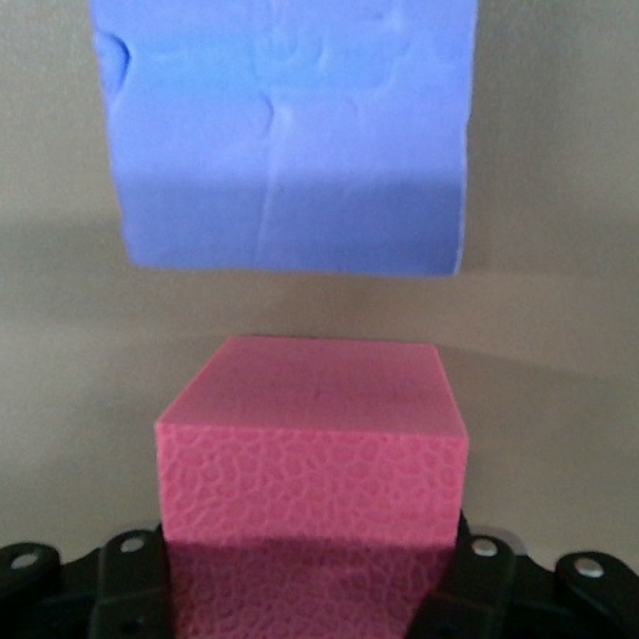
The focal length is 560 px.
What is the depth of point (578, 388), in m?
0.160
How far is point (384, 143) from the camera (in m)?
0.093
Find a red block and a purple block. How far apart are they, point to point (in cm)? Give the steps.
Red block: pixel (311, 440), depth ≈ 10.1 cm
Purple block: pixel (290, 109), depth ≈ 9.2 cm
Difference across the image ≈ 5.7 cm
Depth difference = 10.1 - 9.2 = 0.9 cm
Straight-line distance = sqrt(difference across the image^2 + depth difference^2) = sqrt(5.7^2 + 0.9^2) = 5.8 cm
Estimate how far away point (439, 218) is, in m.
0.096
